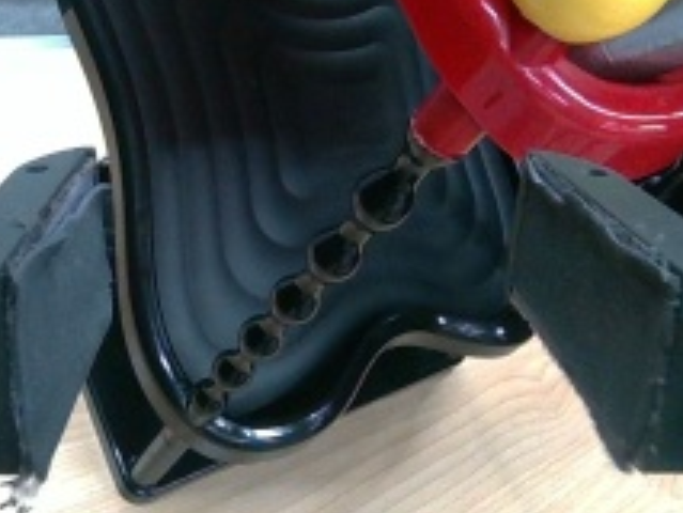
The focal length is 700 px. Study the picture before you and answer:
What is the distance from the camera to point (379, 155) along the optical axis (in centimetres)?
40.0

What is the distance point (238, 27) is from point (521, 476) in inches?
14.15

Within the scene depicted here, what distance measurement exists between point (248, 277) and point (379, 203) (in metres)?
0.162

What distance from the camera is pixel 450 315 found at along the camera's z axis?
0.401 metres

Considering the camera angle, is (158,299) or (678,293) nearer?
(678,293)

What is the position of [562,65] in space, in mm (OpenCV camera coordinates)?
(47, -41, 153)

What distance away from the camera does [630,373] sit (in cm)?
8.5

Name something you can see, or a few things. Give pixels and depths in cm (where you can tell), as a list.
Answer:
- black shell [261, 145]: 34.9 cm
- beaded chain [341, 242]

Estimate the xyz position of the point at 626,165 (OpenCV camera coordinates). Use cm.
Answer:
(6.6, -2.2, 16.8)

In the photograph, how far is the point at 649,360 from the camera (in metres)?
0.081

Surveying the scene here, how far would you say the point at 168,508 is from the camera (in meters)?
0.374

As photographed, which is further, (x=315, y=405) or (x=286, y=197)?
(x=286, y=197)

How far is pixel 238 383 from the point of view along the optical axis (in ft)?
0.888

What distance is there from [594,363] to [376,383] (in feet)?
1.291

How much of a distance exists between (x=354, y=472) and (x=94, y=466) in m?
0.160

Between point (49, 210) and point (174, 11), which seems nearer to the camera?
point (49, 210)

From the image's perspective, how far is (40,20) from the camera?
1.381m

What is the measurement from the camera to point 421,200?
427 mm
